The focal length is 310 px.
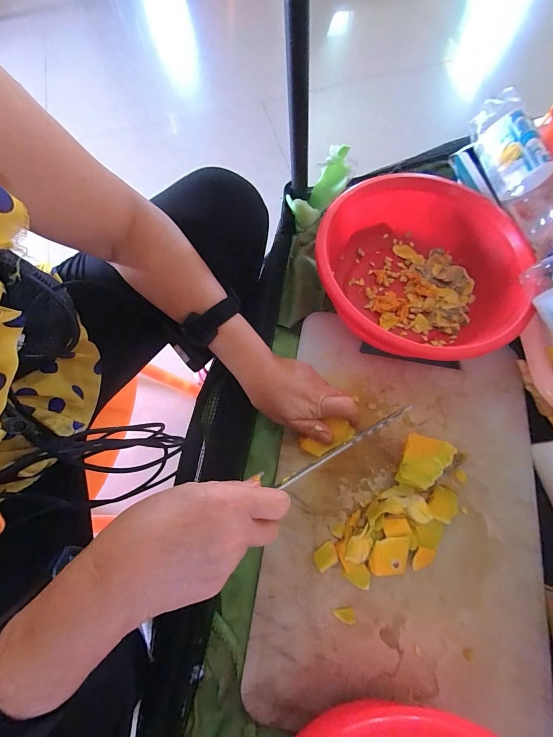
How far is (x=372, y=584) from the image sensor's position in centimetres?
34.1

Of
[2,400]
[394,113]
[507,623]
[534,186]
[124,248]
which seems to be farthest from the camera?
[394,113]

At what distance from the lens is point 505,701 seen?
0.310 metres

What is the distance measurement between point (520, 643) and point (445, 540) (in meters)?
0.118

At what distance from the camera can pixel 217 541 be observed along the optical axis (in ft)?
0.703

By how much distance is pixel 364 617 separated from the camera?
1.090 ft

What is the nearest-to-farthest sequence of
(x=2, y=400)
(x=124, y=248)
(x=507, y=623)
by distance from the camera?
1. (x=2, y=400)
2. (x=124, y=248)
3. (x=507, y=623)

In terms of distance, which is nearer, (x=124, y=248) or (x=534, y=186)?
(x=124, y=248)

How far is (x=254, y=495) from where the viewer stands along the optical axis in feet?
0.755

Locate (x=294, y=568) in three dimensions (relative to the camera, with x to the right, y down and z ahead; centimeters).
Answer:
(2.1, 22.9, 35.1)

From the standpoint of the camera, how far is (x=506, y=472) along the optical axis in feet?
1.277

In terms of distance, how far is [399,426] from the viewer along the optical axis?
0.403 m

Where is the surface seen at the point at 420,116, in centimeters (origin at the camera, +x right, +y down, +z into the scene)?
(55.9, -97.7, 118.5)

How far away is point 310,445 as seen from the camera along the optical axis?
36.6 centimetres

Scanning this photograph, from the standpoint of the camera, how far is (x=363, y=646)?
1.070ft

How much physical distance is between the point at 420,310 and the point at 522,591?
14.29 inches

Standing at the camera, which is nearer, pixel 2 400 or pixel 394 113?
pixel 2 400

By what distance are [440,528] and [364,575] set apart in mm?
105

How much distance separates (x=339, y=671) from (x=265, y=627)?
0.086m

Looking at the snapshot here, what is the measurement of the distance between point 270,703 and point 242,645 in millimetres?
57

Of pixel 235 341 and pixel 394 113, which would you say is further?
pixel 394 113

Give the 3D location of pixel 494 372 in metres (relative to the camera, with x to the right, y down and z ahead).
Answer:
(0.307, 0.006, 0.431)

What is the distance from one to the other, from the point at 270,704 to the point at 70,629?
10.27 inches
